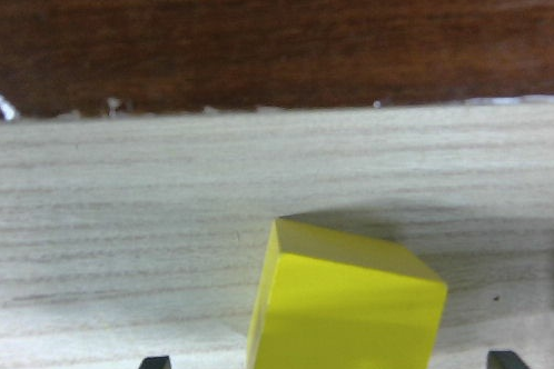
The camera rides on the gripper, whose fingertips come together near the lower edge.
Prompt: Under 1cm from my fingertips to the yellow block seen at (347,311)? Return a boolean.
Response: false

